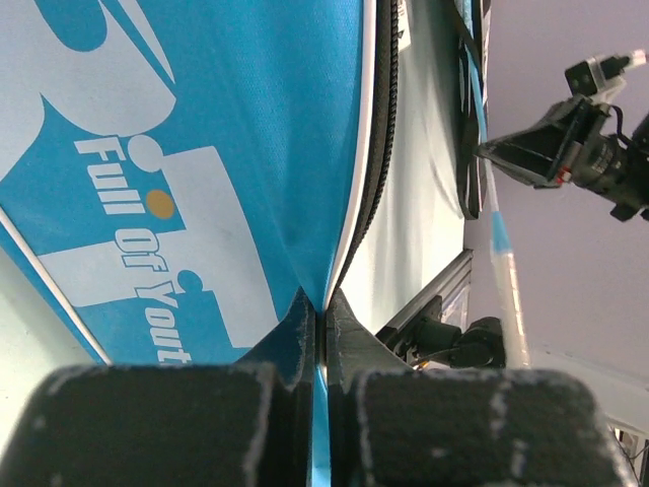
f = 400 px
> Is the point at (600, 127) in front of the point at (56, 234), as seen from the camera? Yes or no?
no
> Estimate the distance that separates the point at (533, 391) and the point at (542, 142). I need it in cm.
46.3
> I need to know which is nearer the camera, the point at (533, 391) or the point at (542, 142).
point at (533, 391)
> depth from camera for the point at (55, 298)
I need it in cm.
18.3
> Does the point at (403, 58) lie farther from the camera than the point at (456, 213)? Yes or no?
no
